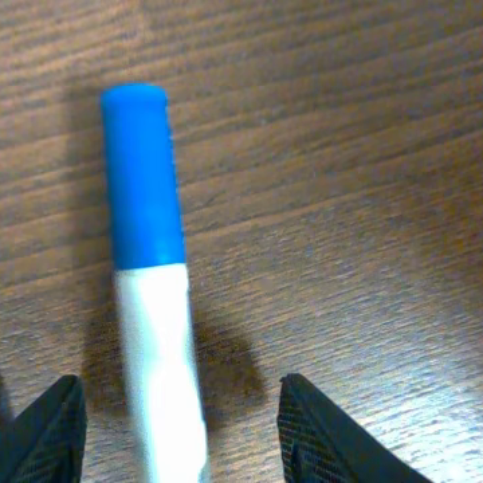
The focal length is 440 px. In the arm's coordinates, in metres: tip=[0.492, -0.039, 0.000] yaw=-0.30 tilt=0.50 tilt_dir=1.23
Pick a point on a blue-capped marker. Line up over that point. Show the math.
Blue-capped marker: at (152, 281)
Going straight down, the gripper lands at: (183, 396)
Gap right in the image ≈ -0.007 m
Gap up in the image ≈ 0.025 m
Image right, in the arm's axes = (cos(yaw), sin(yaw)) = (cos(-0.30), sin(-0.30)) = (0.955, -0.296)
Image up, in the arm's axes = (-sin(yaw), cos(yaw)) = (0.296, 0.955)
Move = gap right × image right + gap up × image up = -0.007 × (0.955, -0.296) + 0.025 × (0.296, 0.955) = (0.001, 0.026) m
New position = tip + move = (0.492, -0.039) + (0.001, 0.026) = (0.493, -0.013) m
Length of the move = √(0.001² + 0.026²) = 0.026 m
Already lined up (within 0.02 m)? 0.026 ≥ 0.02, so no
